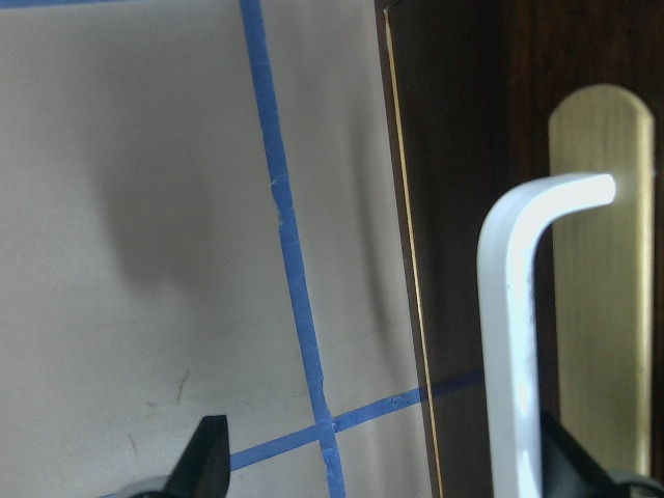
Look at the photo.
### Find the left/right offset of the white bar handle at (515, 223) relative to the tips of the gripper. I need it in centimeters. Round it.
Best guess: 3 centimeters to the right.

